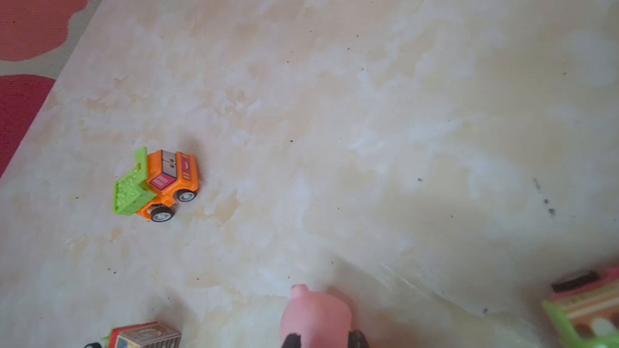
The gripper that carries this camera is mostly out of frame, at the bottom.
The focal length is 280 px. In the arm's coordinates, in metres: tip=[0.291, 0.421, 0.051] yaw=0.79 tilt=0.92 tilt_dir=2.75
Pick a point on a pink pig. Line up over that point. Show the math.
Pink pig: pixel (317, 316)
Going straight down, the gripper lands at: (329, 343)
Gap right in the image ≈ -0.005 m
Gap up in the image ≈ 0.008 m
Image right, in the arm's axes = (cos(yaw), sin(yaw)) = (cos(0.79), sin(0.79)) = (0.704, 0.710)
Image up, in the arm's axes = (-sin(yaw), cos(yaw)) = (-0.710, 0.704)
Move = gap right × image right + gap up × image up = -0.005 × (0.704, 0.710) + 0.008 × (-0.710, 0.704) = (-0.009, 0.002) m
Target = tip + move = (0.291, 0.421) + (-0.009, 0.002) = (0.282, 0.423) m
Distance to move = √((-0.009)² + 0.002²) = 0.009 m
Lined up to begin with (within 0.02 m)? 0.009 < 0.02, so yes
